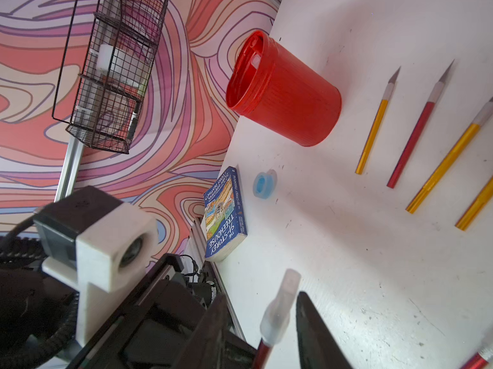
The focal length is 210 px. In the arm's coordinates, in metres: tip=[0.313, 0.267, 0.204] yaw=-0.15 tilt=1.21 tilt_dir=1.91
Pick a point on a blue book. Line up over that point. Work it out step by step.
Blue book: pixel (224, 217)
Where the gripper would land: (425, 309)
Gap right in the image ≈ -0.364 m
Gap up in the image ≈ 0.183 m
Image right, in the arm's axes = (cos(yaw), sin(yaw)) = (cos(-0.15), sin(-0.15)) = (0.989, -0.149)
Image up, in the arm's axes = (-sin(yaw), cos(yaw)) = (0.149, 0.989)
Move = gap right × image right + gap up × image up = -0.364 × (0.989, -0.149) + 0.183 × (0.149, 0.989) = (-0.333, 0.235) m
Goal = tip + move = (0.313, 0.267) + (-0.333, 0.235) = (-0.020, 0.502) m
Length of the move = √((-0.333)² + 0.235²) = 0.408 m
Lined up before moving (within 0.02 m)? 0.408 ≥ 0.02, so no
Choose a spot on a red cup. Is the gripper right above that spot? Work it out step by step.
Red cup: pixel (275, 91)
Where the gripper would land: (425, 309)
Gap right in the image ≈ -0.055 m
Gap up in the image ≈ 0.231 m
Image right, in the arm's axes = (cos(yaw), sin(yaw)) = (cos(-0.15), sin(-0.15)) = (0.989, -0.149)
Image up, in the arm's axes = (-sin(yaw), cos(yaw)) = (0.149, 0.989)
Move = gap right × image right + gap up × image up = -0.055 × (0.989, -0.149) + 0.231 × (0.149, 0.989) = (-0.020, 0.237) m
Goal = tip + move = (0.313, 0.267) + (-0.020, 0.237) = (0.293, 0.504) m
Length of the move = √((-0.020)² + 0.237²) = 0.238 m
Lined up (within 0.02 m)? 0.238 ≥ 0.02, so no
